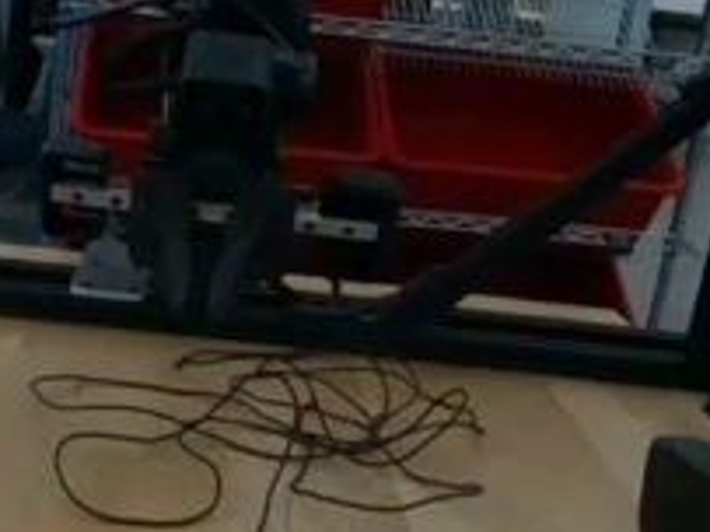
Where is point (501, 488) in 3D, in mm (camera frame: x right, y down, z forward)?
(74, 115, 601)

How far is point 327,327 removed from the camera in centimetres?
76.7

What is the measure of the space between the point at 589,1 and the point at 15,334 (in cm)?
195.7

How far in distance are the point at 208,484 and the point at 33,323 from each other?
0.24 m

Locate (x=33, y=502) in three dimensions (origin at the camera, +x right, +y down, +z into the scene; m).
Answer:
(-0.147, 0.108, 0.501)

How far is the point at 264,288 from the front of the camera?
799mm

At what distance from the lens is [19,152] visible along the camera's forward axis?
9.710 feet

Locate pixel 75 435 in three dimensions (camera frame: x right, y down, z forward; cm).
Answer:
(-14.6, 8.8, 57.5)

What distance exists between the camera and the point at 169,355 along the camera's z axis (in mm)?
713

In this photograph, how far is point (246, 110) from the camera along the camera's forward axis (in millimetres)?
573

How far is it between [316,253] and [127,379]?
0.462ft

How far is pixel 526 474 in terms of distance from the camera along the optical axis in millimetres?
627

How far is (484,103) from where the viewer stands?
2199mm

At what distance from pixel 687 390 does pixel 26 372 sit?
17.42 inches

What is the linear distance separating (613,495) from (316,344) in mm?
228

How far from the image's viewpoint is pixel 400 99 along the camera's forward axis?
2.21 meters

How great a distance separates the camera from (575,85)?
2.21 m
